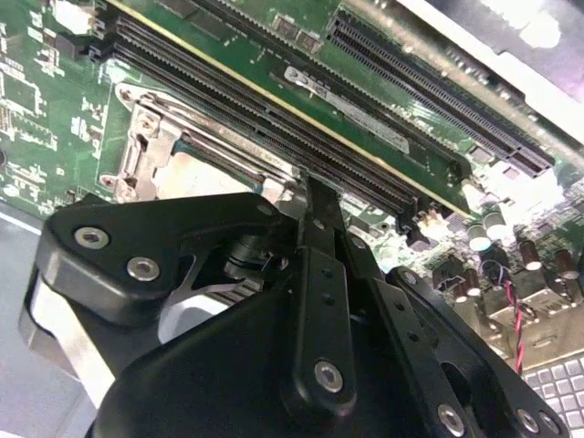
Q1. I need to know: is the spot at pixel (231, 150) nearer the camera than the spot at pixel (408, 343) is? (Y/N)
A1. N

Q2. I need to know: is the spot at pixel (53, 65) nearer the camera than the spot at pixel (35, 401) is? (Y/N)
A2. Y

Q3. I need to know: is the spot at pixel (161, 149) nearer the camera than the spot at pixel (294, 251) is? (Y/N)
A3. N

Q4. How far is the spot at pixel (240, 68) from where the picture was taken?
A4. about 0.103 metres

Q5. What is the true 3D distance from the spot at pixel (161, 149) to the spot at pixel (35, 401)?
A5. about 0.138 metres

